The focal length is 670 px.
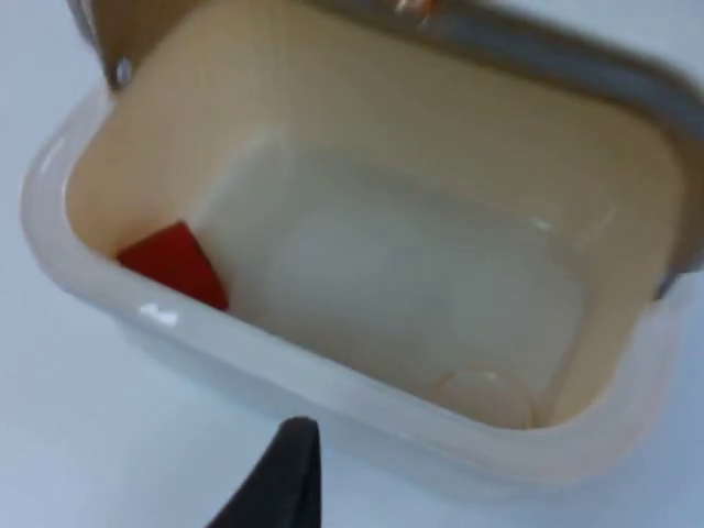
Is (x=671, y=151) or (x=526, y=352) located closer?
(x=671, y=151)

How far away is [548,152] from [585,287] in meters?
0.11

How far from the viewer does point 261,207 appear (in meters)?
0.52

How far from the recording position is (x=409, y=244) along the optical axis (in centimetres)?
50.7

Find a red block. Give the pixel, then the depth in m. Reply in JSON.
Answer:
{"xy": [175, 265], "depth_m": 0.455}

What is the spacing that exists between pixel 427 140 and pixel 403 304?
0.12m

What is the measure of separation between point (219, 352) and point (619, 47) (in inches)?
8.31

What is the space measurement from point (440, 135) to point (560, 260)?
5.09 inches

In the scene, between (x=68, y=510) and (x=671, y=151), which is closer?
(x=671, y=151)

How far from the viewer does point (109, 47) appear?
0.37m

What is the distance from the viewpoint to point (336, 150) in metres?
0.54

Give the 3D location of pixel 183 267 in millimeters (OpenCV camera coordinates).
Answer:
(-114, -11, 458)

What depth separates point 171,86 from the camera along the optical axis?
43.4 centimetres

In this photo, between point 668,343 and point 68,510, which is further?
point 68,510

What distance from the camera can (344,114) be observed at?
1.679ft

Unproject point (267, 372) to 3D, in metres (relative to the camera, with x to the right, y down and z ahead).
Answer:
(-0.039, 0.042, 0.313)

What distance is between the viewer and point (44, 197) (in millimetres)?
359

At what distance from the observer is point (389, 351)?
0.46 m
